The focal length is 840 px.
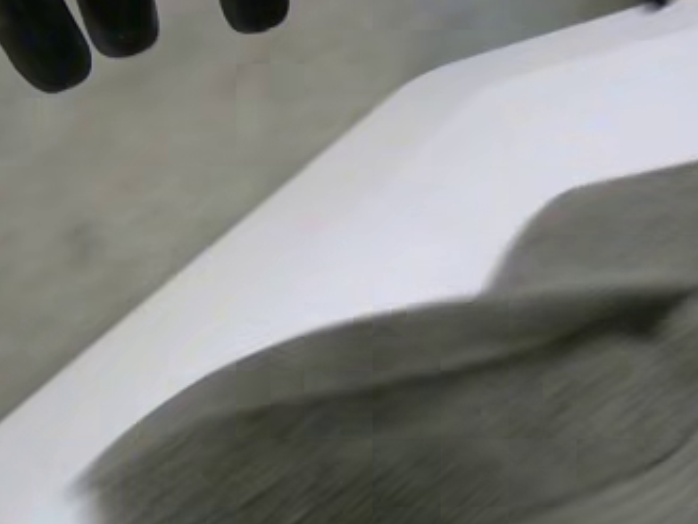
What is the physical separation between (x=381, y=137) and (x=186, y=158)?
0.178 metres

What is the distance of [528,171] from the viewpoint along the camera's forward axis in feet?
1.682

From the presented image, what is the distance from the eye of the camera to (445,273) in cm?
44.7

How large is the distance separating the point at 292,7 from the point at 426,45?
0.640ft

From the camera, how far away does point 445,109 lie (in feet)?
2.445

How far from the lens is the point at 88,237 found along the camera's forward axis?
67.5cm

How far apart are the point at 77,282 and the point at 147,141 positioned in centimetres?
13.5

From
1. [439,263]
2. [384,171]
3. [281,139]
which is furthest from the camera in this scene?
[281,139]

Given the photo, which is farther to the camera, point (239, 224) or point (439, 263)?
point (239, 224)

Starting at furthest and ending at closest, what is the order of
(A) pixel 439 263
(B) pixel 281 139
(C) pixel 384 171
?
(B) pixel 281 139 > (C) pixel 384 171 > (A) pixel 439 263

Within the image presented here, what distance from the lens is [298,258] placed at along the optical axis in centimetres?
59.1

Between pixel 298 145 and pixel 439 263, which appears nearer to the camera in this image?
pixel 439 263

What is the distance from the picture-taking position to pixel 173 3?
742mm

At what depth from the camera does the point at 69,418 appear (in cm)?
55.1

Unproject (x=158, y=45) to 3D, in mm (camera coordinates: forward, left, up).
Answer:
(729, 164, 187)

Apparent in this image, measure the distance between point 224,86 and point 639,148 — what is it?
427mm

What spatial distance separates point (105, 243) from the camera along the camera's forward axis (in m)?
0.684

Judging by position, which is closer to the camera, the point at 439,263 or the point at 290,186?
the point at 439,263

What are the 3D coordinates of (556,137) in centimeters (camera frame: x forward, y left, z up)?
(54.1, -13.5, 8.1)

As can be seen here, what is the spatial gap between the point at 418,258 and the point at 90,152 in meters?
0.329

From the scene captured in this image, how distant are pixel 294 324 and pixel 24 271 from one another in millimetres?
261

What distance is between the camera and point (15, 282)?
63.4 cm

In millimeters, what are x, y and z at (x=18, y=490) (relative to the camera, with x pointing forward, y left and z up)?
(490, 193, -134)
